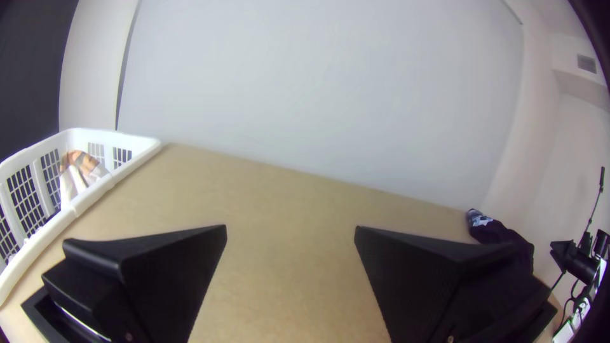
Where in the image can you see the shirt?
[501,235]

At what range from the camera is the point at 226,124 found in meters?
0.705

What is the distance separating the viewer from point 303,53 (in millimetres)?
610

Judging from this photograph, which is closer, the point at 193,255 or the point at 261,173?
the point at 193,255

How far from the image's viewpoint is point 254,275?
0.727 ft

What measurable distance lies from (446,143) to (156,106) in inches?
44.37

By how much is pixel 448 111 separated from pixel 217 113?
0.859 metres

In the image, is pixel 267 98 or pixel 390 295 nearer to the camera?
pixel 390 295

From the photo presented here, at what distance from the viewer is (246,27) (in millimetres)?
576

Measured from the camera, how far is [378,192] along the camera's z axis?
0.544 metres

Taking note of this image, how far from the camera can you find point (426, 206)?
54.9cm

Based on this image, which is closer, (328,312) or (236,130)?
(328,312)

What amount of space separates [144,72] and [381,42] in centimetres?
84.5

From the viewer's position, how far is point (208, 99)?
0.671 meters

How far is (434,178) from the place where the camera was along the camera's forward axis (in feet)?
2.548

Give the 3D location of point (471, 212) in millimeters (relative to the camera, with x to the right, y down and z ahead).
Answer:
(606, 122, 537)

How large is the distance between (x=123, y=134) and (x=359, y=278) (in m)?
0.614

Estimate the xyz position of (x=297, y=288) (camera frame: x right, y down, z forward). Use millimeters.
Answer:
(8, 124, 218)
